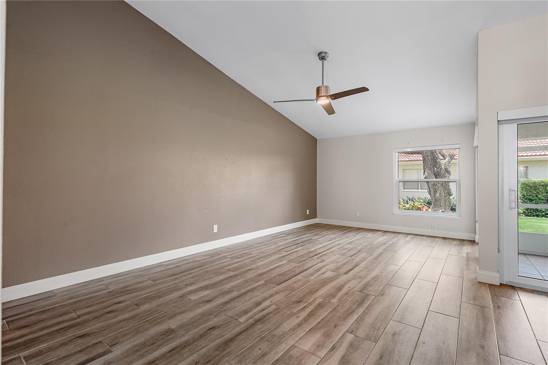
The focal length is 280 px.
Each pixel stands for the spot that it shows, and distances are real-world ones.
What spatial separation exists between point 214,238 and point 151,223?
3.81ft

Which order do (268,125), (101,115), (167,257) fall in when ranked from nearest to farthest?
1. (101,115)
2. (167,257)
3. (268,125)

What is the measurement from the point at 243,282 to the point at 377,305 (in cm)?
144

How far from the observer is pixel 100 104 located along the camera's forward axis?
3406 mm

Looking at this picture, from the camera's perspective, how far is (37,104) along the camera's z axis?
2949 mm

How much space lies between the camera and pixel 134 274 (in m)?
3.48

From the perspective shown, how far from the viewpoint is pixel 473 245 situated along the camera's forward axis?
506 cm

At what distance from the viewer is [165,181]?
405cm

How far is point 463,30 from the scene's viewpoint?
3203 millimetres

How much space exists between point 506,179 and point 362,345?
8.40 ft

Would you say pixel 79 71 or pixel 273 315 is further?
pixel 79 71

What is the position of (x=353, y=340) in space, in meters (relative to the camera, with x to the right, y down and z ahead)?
(0.60, 1.18, 2.11)

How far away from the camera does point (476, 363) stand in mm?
1871

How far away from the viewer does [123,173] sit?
3609 millimetres

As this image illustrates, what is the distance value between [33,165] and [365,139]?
6.15 m

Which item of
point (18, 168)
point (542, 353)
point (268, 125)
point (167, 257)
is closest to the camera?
point (542, 353)

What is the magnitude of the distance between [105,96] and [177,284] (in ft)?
7.97

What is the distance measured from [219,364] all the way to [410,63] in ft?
13.7

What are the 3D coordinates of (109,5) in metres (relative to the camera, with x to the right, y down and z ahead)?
(-2.03, -2.18, 3.47)

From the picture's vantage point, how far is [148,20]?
388cm

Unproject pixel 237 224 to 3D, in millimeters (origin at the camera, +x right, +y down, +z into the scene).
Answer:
(-669, 783, 5207)

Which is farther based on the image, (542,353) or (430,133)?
(430,133)
